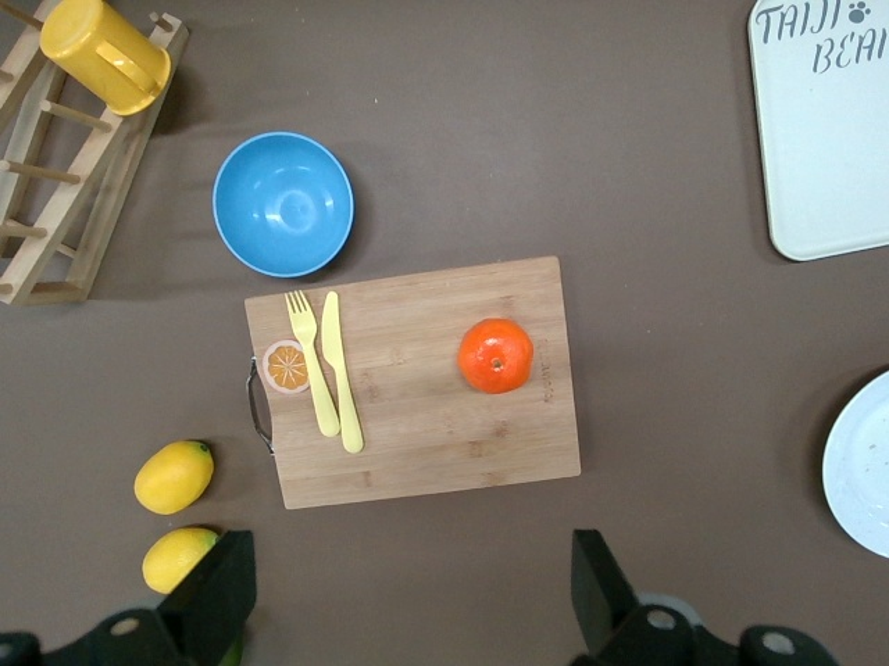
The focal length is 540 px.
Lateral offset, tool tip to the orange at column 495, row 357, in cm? 5.3 centimetres right
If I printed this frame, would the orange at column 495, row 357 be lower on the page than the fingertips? No
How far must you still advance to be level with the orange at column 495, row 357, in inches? Roughly 13.5 inches
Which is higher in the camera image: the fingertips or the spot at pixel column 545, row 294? The spot at pixel column 545, row 294
